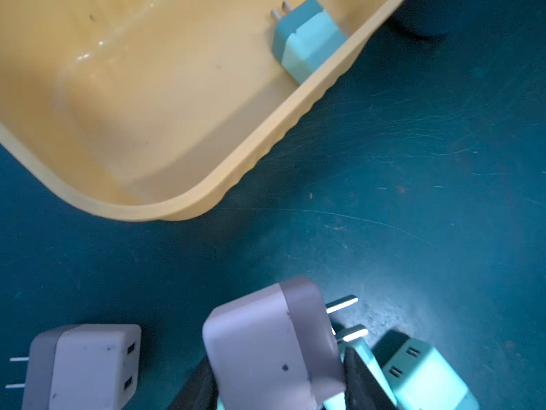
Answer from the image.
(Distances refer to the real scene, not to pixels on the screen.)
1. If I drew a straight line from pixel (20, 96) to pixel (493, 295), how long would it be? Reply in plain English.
Straight line: 347 mm.
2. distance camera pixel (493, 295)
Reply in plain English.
Roughly 172 mm.
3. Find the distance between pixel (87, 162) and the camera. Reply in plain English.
Looks like 156 mm.
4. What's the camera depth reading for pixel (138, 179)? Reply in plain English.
About 159 mm from the camera.
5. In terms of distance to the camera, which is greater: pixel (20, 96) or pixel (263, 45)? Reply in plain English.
pixel (263, 45)
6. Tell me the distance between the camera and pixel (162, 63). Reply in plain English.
It's 177 mm away.
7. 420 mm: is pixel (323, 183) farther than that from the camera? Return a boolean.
false
